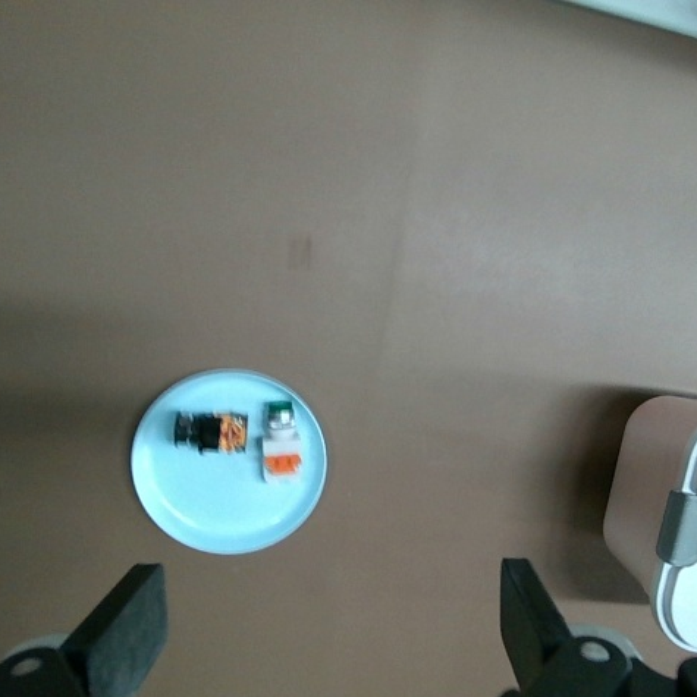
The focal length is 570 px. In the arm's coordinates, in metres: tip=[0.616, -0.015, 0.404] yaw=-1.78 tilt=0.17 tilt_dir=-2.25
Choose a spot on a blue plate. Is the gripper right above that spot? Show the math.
Blue plate: at (210, 499)
Where the gripper would land: (300, 356)
Error right in the picture ≈ -0.095 m
Error up in the picture ≈ -0.139 m
Picture right, in the arm's axes = (cos(yaw), sin(yaw)) = (cos(-1.78), sin(-1.78)) = (-0.208, -0.978)
Picture up, in the arm's axes = (-sin(yaw), cos(yaw)) = (0.978, -0.208)
Move = error right × picture right + error up × picture up = -0.095 × (-0.208, -0.978) + (-0.139) × (0.978, -0.208) = (-0.116, 0.122) m
Target = tip + move = (0.616, -0.015) + (-0.116, 0.122) = (0.500, 0.107) m
Length of the move = √((-0.116)² + 0.122²) = 0.168 m
Lined up (within 0.02 m)? 0.168 ≥ 0.02, so no
